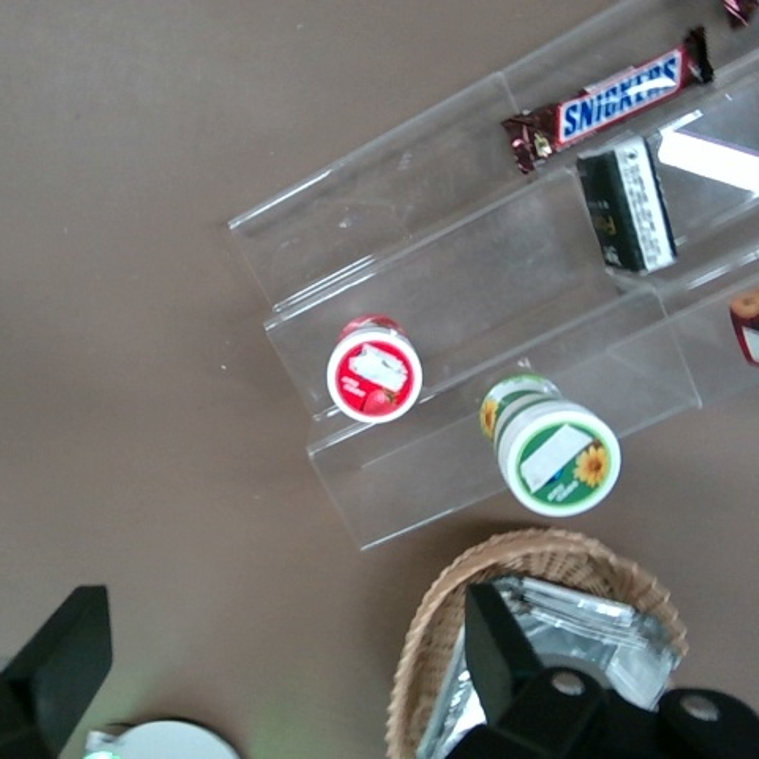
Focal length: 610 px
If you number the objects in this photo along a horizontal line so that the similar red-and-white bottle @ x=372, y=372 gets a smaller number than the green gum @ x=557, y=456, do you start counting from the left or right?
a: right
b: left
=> b
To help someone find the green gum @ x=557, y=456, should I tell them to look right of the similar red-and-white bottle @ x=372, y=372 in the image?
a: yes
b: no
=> a
